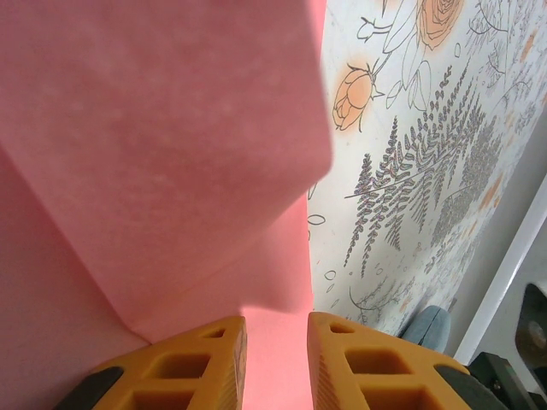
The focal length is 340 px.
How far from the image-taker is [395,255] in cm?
19.0

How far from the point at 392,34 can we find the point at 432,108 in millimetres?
59

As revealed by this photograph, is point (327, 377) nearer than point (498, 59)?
Yes

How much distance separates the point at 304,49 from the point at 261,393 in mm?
109

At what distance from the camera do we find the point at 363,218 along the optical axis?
0.440 feet

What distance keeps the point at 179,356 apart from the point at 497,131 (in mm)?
303

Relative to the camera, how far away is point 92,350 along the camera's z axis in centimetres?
6.3

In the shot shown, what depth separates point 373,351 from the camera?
0.232 ft

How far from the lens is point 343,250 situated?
0.132m

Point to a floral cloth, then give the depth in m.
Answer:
(411,197), 0.170 m

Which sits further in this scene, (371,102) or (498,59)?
(498,59)

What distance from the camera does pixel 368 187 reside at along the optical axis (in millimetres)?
126

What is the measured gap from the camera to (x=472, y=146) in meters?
0.226

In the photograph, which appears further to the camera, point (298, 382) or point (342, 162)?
point (298, 382)

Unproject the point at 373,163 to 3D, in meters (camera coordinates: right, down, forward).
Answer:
(0.037, -0.015, 0.121)

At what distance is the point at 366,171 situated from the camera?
0.119m

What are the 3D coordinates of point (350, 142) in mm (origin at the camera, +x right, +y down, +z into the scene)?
(25, -19, 103)
